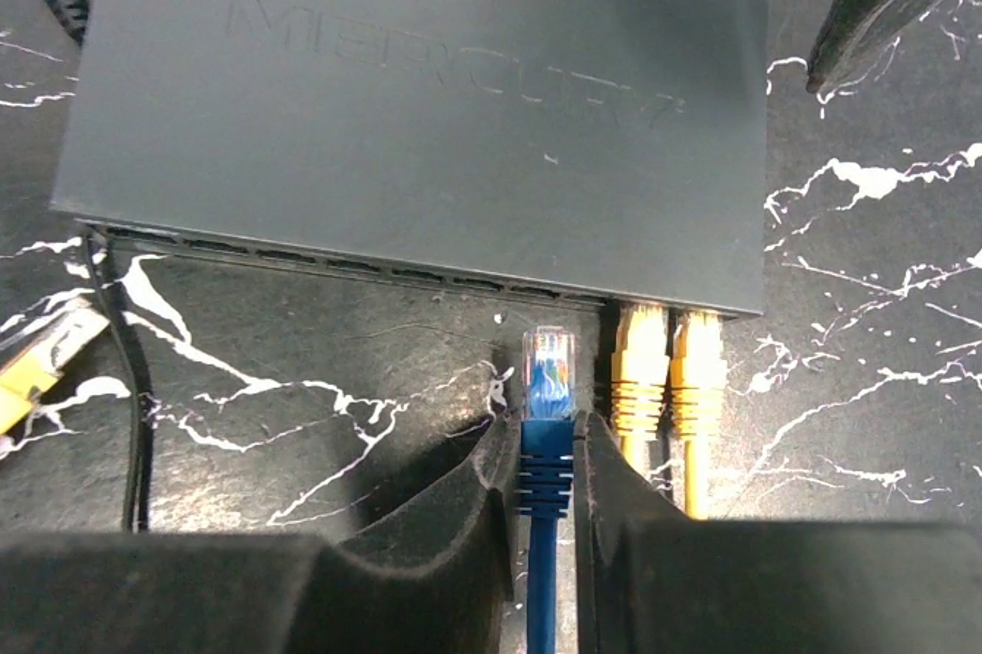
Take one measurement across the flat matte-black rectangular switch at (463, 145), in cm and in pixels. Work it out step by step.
Physical size ≈ 15.9 cm
Edge pixels: (66, 135), (766, 153)
Size in the image = √((766 − 66)² + (153 − 135)²) = 700 px
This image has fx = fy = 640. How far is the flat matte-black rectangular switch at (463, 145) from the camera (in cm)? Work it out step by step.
Distance from the camera = focal length × physical size ÷ size in the image = 640 × 15.9 ÷ 700 = 14.5 cm
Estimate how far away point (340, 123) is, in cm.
13.9
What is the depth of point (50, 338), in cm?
13.0
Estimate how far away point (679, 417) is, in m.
0.169
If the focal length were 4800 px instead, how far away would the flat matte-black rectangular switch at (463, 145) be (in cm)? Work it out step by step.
Distance from the camera = focal length × physical size ÷ size in the image = 4800 × 15.9 ÷ 700 = 109.0 cm
